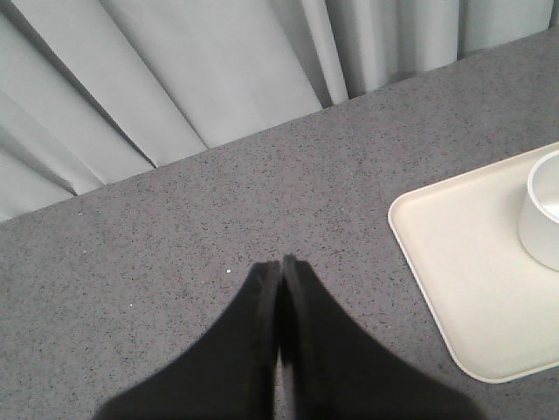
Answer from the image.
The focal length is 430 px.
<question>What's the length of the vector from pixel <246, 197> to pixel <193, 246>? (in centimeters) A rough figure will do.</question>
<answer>I get 10 centimeters.</answer>
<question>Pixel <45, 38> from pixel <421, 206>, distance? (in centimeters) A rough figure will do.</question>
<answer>Around 47 centimeters.</answer>
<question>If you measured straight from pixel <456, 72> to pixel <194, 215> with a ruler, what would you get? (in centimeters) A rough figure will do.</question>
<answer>Roughly 43 centimeters.</answer>
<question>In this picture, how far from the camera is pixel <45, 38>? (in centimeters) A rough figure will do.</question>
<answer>I'd say 48 centimeters.</answer>
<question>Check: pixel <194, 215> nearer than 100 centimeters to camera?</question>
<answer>yes</answer>
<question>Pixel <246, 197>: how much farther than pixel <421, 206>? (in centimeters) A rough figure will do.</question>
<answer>About 9 centimeters further away.</answer>
